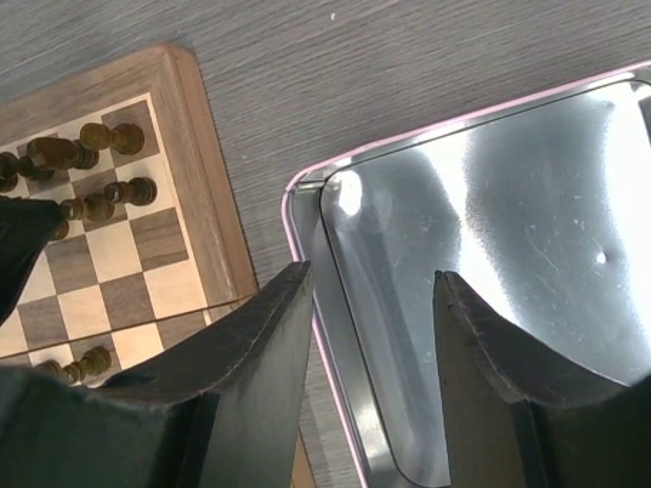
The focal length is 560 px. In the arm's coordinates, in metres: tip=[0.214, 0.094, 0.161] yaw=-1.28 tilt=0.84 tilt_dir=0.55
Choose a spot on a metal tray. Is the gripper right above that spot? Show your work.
Metal tray: at (581, 203)
Where the gripper would land: (452, 230)
Offset right in the picture ≈ 0.063 m
Offset up in the picture ≈ 0.016 m
Picture right, in the arm's axes = (cos(yaw), sin(yaw)) = (cos(-1.28), sin(-1.28)) = (0.287, -0.958)
Picture up, in the arm's axes = (-sin(yaw), cos(yaw)) = (0.958, 0.287)
Move = offset right * picture right + offset up * picture up = 0.063 * (0.287, -0.958) + 0.016 * (0.958, 0.287) = (0.033, -0.056) m
Target = tip + move = (0.214, 0.094) + (0.033, -0.056) = (0.247, 0.038) m
Length of the move = sqrt(0.033^2 + (-0.056)^2) = 0.065 m
Lined up (within 0.02 m)? 0.065 >= 0.02, so no
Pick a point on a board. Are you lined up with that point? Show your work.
Board: at (129, 285)
Where the gripper would land: (452, 230)
Offset right in the picture ≈ -0.175 m
Offset up in the picture ≈ -0.034 m
Picture right, in the arm's axes = (cos(yaw), sin(yaw)) = (cos(-1.28), sin(-1.28)) = (0.287, -0.958)
Picture up, in the arm's axes = (-sin(yaw), cos(yaw)) = (0.958, 0.287)
Move = offset right * picture right + offset up * picture up = -0.175 * (0.287, -0.958) + (-0.034) * (0.958, 0.287) = (-0.083, 0.158) m
Target = tip + move = (0.214, 0.094) + (-0.083, 0.158) = (0.131, 0.252) m
Length of the move = sqrt((-0.083)^2 + 0.158^2) = 0.178 m
Lined up (within 0.02 m)? 0.178 >= 0.02, so no
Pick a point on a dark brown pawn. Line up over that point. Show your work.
Dark brown pawn: at (126, 139)
Where the gripper would land: (452, 230)
Offset right in the picture ≈ -0.169 m
Offset up in the picture ≈ 0.046 m
Picture right, in the arm's axes = (cos(yaw), sin(yaw)) = (cos(-1.28), sin(-1.28)) = (0.287, -0.958)
Picture up, in the arm's axes = (-sin(yaw), cos(yaw)) = (0.958, 0.287)
Move = offset right * picture right + offset up * picture up = -0.169 * (0.287, -0.958) + 0.046 * (0.958, 0.287) = (-0.004, 0.175) m
Target = tip + move = (0.214, 0.094) + (-0.004, 0.175) = (0.210, 0.269) m
Length of the move = sqrt((-0.004)^2 + 0.175^2) = 0.175 m
Lined up before moving (within 0.02 m)? 0.175 >= 0.02, so no
